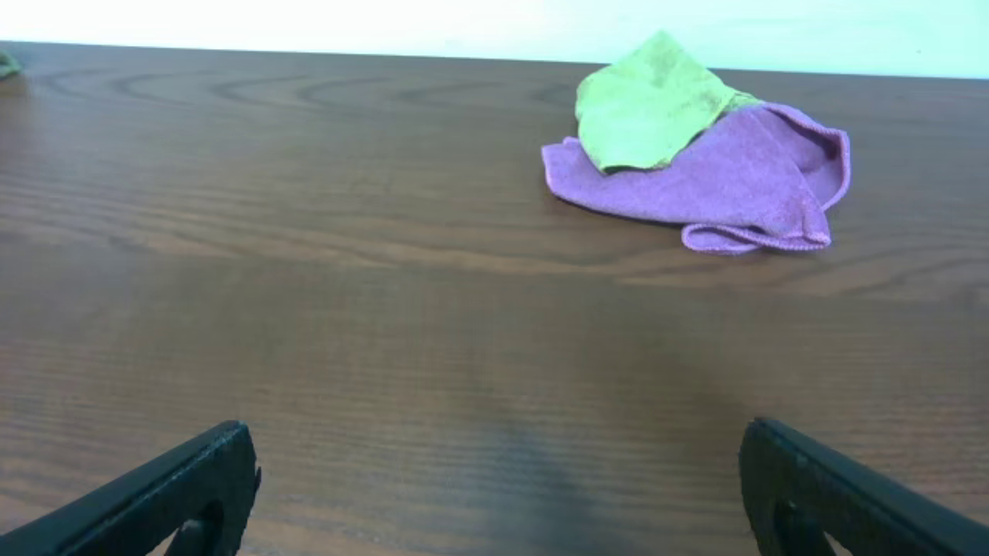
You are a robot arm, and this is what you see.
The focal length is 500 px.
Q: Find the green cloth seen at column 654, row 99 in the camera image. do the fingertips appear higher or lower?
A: Lower.
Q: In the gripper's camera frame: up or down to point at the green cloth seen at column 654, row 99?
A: up
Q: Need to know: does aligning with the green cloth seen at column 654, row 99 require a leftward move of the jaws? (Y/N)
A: N.
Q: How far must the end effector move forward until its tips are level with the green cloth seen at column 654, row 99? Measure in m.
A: 0.369
